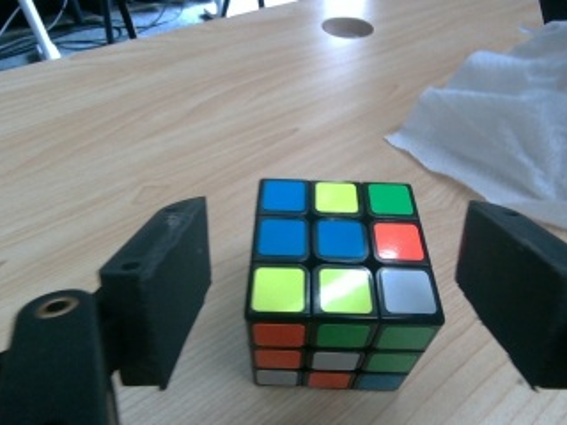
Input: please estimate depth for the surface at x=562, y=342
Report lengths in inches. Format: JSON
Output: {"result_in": 2.7}
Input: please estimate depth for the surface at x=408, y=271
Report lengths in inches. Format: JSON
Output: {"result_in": 4.5}
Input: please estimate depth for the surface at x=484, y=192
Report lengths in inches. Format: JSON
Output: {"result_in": 8.5}
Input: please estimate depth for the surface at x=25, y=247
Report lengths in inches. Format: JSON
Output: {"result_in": 7.5}
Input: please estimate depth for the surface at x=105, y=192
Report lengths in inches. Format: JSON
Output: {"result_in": 8.5}
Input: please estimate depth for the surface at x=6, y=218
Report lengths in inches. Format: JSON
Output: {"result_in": 8.0}
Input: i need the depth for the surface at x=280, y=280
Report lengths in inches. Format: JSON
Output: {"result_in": 4.4}
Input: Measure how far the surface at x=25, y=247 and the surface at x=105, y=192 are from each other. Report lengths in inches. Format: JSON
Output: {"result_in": 1.8}
